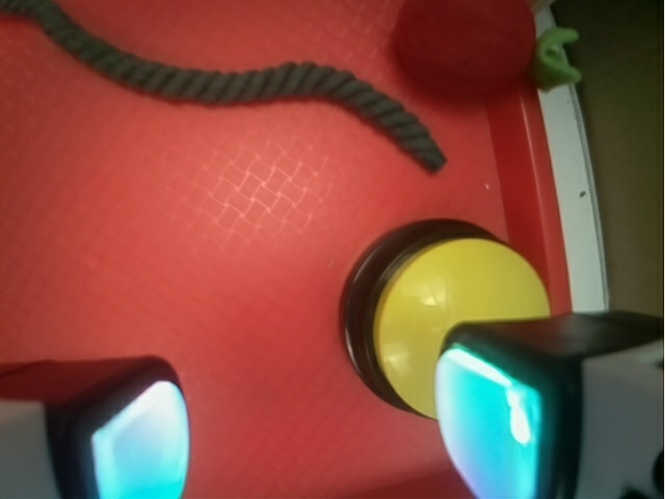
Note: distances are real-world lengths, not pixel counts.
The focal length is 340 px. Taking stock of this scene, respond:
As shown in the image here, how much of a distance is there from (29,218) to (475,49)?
0.192 m

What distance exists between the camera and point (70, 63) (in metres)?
0.138

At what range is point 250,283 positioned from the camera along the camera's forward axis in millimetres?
151

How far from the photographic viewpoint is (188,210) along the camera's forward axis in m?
0.146

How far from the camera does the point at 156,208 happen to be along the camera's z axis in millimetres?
145

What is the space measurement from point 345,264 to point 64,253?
0.123 meters

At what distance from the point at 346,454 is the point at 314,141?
0.146 m

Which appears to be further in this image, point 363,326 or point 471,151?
point 471,151

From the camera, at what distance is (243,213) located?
0.149 metres

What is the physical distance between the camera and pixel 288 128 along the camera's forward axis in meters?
0.149

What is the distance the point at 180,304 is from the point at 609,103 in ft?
0.738

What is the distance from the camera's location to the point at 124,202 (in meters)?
0.144

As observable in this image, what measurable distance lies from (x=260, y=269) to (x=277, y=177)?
1.62 inches

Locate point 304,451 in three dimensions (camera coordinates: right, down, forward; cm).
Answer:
(-0.5, 9.2, 15.8)

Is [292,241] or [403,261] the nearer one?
[403,261]

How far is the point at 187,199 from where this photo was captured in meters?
0.146

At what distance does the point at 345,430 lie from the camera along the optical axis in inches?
6.25

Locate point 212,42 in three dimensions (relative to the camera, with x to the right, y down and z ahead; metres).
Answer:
(-0.045, -0.092, 0.143)

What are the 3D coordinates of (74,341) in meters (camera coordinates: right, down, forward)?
(-0.106, 0.038, 0.144)

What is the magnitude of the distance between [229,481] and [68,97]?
18.8cm

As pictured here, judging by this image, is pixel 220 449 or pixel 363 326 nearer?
pixel 363 326
